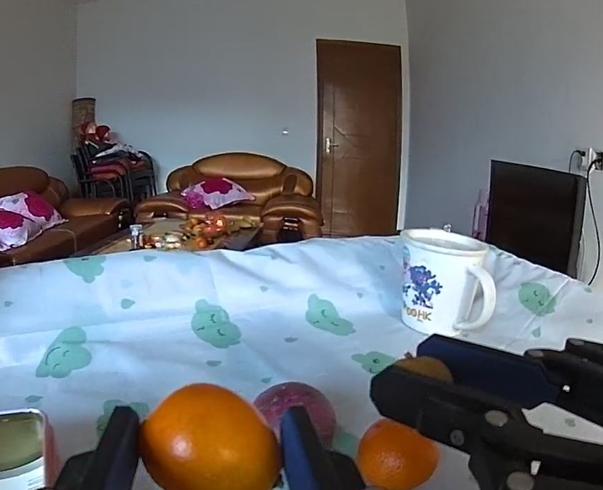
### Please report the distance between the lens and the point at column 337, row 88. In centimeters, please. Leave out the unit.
422.3

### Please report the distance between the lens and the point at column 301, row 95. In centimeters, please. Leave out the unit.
422.1

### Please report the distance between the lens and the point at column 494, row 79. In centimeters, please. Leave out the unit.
228.7

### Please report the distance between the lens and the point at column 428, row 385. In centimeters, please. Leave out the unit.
12.7

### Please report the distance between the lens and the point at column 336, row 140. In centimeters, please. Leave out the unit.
433.2

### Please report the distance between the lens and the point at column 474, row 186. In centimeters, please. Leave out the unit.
268.0

